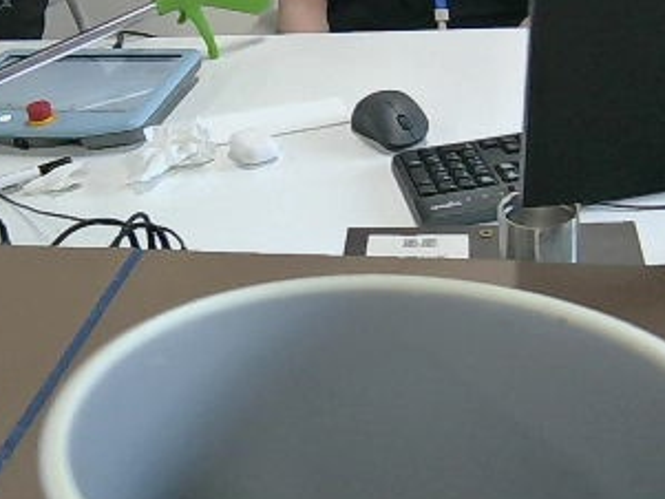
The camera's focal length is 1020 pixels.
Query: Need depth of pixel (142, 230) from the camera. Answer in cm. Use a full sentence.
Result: The camera is separated from pixel (142, 230) by 89.6 cm.
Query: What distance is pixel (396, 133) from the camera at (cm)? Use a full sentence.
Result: Pixel (396, 133) is at a depth of 109.2 cm.
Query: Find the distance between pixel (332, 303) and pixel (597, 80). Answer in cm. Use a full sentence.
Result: The distance from pixel (332, 303) to pixel (597, 80) is 57.5 cm.
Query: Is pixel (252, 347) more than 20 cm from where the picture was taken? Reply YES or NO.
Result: NO
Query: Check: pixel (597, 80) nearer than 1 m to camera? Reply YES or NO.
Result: YES
